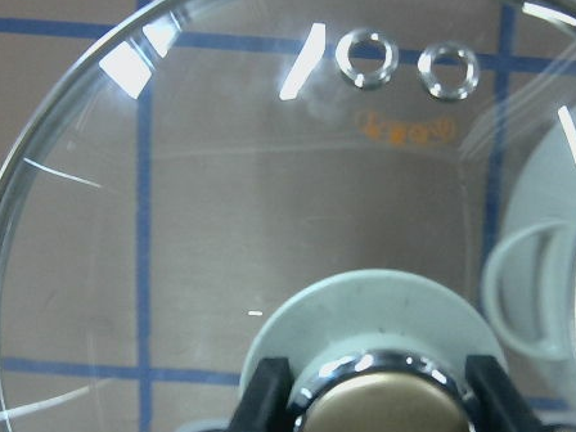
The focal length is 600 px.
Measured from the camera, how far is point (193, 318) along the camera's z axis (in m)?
0.450

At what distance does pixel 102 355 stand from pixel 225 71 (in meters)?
0.217

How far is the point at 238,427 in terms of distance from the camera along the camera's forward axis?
4.56 inches

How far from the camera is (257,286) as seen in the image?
1.450ft

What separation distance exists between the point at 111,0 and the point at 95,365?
0.244 meters

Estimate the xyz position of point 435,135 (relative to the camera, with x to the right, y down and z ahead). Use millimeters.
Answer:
(101, -55, 410)

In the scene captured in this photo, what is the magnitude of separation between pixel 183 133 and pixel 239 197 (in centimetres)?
6.0

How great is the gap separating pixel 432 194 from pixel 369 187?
1.79 inches

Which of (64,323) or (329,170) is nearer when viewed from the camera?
(64,323)

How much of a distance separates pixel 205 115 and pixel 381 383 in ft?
1.021

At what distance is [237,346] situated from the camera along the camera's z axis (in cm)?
44.7

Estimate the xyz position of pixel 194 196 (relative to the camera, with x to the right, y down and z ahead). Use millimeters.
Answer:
(-66, -14, 437)

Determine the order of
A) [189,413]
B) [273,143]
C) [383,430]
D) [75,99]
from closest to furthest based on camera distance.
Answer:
[383,430] → [75,99] → [273,143] → [189,413]

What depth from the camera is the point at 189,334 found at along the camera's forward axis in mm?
452

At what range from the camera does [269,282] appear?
0.441 m

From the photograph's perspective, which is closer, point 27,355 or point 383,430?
point 383,430

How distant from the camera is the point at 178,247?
1.461 feet

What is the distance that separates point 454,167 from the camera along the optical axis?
0.415 meters

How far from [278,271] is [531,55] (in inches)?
8.79

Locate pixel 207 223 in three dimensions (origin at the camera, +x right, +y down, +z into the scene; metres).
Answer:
(-0.058, 0.005, 0.442)

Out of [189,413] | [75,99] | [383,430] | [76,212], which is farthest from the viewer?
[189,413]

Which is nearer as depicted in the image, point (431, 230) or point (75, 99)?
point (75, 99)

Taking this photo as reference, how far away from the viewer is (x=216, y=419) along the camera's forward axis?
454 millimetres
